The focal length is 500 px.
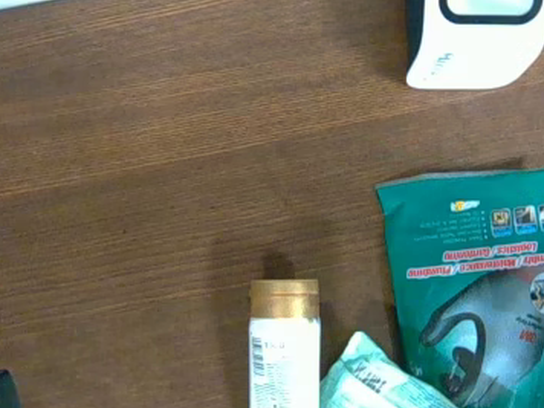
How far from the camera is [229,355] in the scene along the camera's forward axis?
14.37 inches

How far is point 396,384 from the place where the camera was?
33.4cm

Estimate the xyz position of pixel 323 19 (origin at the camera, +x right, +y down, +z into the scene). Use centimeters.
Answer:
(4.2, -15.0, 40.9)

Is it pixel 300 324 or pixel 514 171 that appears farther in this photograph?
pixel 514 171

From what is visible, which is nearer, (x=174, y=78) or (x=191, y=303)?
(x=191, y=303)

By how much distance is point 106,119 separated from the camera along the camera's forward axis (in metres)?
0.387

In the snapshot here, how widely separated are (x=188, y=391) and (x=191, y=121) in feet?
0.672

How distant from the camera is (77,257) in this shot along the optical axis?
0.370 metres

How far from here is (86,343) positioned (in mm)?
361

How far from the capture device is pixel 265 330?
0.328 meters

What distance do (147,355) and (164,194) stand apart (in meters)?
0.120

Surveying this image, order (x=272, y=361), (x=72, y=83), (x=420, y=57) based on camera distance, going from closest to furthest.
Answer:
(x=272, y=361), (x=420, y=57), (x=72, y=83)

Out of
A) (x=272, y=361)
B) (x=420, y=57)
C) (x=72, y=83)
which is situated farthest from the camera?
(x=72, y=83)

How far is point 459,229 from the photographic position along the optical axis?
36.5 centimetres

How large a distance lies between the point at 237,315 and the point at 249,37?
0.220m

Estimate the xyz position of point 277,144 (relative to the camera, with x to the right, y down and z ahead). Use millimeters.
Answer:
(4, -46, 392)

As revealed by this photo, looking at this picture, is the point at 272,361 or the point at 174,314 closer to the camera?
the point at 272,361

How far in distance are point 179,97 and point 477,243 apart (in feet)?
0.828

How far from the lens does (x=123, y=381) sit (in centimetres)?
35.8

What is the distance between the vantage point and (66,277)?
0.367 metres

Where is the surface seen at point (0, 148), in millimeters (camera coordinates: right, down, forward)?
(-207, -42, 380)

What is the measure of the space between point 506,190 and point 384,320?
0.133 metres

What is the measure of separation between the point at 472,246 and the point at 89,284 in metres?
0.285
